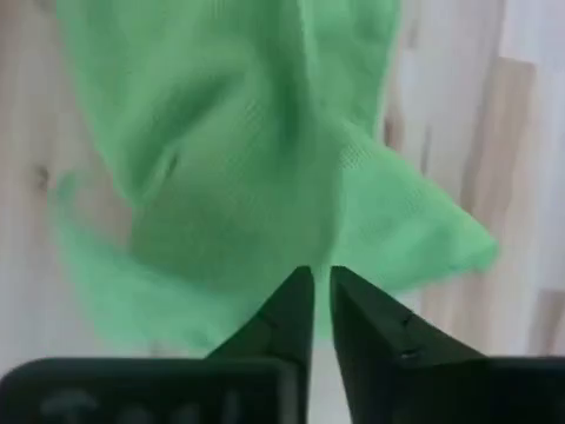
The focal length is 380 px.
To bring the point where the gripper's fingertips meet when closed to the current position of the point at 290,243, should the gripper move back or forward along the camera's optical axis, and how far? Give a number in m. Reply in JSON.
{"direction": "forward", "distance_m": 0.069}

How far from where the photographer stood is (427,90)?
18.9 centimetres

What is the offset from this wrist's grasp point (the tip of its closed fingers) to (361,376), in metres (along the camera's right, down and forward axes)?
(0.004, 0.012, -0.038)

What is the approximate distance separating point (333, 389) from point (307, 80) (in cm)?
15.0

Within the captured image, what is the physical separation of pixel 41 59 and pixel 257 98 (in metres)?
0.09

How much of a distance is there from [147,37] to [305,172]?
0.300ft

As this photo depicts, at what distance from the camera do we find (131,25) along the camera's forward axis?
0.544ft

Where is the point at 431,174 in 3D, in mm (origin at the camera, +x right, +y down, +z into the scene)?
(75, -19, 192)

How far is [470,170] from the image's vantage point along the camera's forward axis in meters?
0.20

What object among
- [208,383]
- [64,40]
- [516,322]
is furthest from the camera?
[516,322]

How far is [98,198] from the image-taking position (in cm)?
16.9

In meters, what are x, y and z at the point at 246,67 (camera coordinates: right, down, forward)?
(-0.016, -0.065, 0.172)

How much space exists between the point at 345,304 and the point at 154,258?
0.12m

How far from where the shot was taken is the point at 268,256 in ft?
0.58

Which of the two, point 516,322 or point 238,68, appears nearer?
point 238,68

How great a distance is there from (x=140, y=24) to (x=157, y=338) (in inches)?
5.55

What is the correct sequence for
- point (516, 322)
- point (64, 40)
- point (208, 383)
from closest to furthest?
point (208, 383) → point (64, 40) → point (516, 322)

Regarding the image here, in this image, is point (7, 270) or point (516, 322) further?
point (516, 322)

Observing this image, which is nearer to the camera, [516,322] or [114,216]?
[114,216]

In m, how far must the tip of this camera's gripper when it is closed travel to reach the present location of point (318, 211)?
0.07

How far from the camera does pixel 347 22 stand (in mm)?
180

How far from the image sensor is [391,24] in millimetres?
184

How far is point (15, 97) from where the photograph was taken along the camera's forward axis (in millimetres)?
162

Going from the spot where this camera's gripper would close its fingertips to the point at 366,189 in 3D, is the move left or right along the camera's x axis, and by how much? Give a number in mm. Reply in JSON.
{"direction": "right", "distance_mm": 28}

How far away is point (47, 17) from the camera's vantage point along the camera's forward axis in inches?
6.37

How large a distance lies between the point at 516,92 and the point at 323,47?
105 millimetres

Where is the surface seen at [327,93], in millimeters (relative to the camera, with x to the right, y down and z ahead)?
(21, -55, 178)
